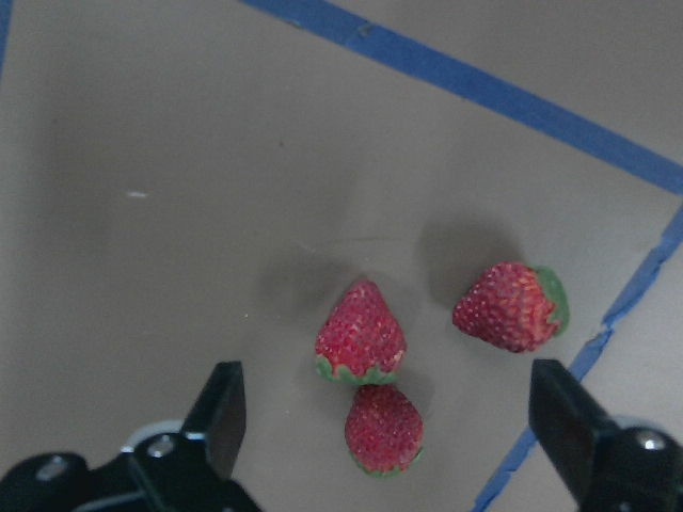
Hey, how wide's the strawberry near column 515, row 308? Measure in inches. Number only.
1.3
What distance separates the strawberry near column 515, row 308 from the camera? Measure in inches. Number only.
6.6
